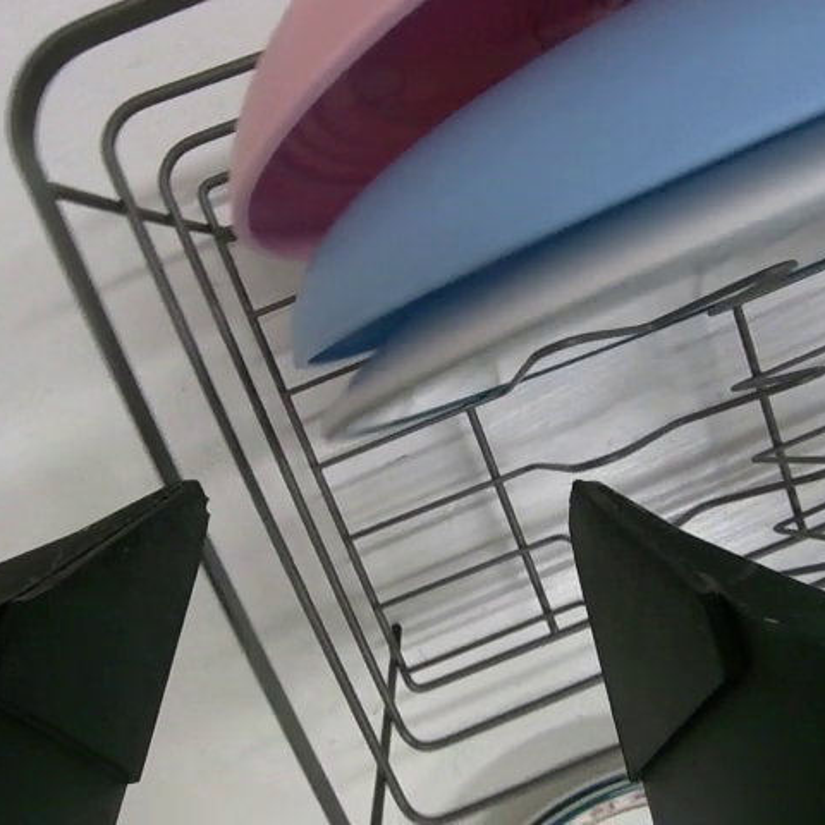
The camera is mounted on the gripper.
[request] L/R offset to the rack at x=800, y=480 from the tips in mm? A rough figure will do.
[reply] 178 millimetres right
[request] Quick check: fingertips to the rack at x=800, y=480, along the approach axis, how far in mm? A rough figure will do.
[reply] approx. 83 millimetres
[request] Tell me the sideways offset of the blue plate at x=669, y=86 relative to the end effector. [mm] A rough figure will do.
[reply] 35 millimetres right
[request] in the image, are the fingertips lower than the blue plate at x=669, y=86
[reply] yes
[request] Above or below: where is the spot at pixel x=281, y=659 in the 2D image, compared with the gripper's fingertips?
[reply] below
